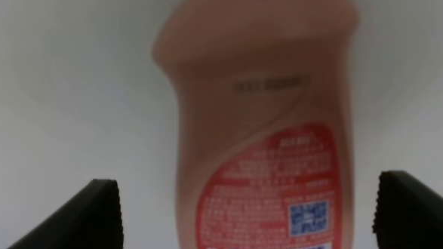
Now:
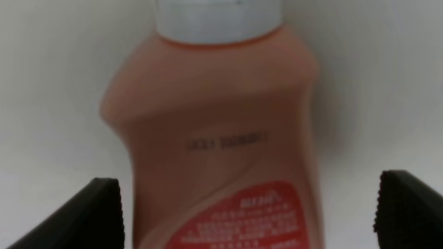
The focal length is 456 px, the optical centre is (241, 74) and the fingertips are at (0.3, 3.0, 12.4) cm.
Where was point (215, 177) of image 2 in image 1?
[258, 118]
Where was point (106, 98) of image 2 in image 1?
[158, 40]
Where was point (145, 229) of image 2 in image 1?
[190, 166]
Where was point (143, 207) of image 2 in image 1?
[188, 146]
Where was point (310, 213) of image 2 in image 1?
[343, 156]
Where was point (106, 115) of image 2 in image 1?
[157, 56]
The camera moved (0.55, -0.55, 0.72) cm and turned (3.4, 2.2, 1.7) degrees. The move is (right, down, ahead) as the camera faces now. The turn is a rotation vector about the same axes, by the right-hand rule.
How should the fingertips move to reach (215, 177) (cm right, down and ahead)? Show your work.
Match in image 1: (258, 118)
Lens distortion: small
Without the rotation = (258, 118) rotated by (-3.4, -2.2, -1.7) degrees = (242, 145)
Shift in y = 145 - 177 = -32 px
Pixels from centre = 145 - 74 = 71 px
Depth = (focal length × move down - pixels from centre × move ahead) / shift = (456 × (-0.55) - 71 × 0.72) / (-32) = (-250.8 - 51.12) / (-32) = -301.92 / (-32) = 9.4 cm
Right of the camera = (x - centre x) × depth / focal length = (215 - 241) × 9.4 / 456 = -0.5 cm
Down from the camera = (y - centre y) × depth / focal length = (177 - 74) × 9.4 / 456 = 2.1 cm
Offset = (right, down, depth) - fingertips = (-0.5, 2.1, 9.4) - (0.3, 3.0, 12.4) = (-0.8, -0.9, -3.0) cm
Between the fingers? no
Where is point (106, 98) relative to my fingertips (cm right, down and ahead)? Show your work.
Match in image 1: (158, 40)
Lens distortion: small
Without the rotation = (158, 40) rotated by (-3.4, -2.2, -1.7) degrees = (139, 70)
Shift in x = 139 - 106 = 33 px
Pixels from centre = 139 - 241 = -102 px
Depth = (focal length × move right - pixels from centre × move ahead) / shift = (456 × 0.55 - (-102) × 0.72) / 33 = (250.8 - (-73.44)) / 33 = 324.24 / 33 = 9.8 cm
Right of the camera = (x - centre x) × depth / focal length = (106 - 241) × 9.8 / 456 = -2.9 cm
Down from the camera = (y - centre y) × depth / focal length = (98 - 74) × 9.8 / 456 = 0.5 cm
Offset = (right, down, depth) - fingertips = (-2.9, 0.5, 9.8) - (0.3, 3.0, 12.4) = (-3.2, -2.5, -2.6) cm
Between the fingers? no
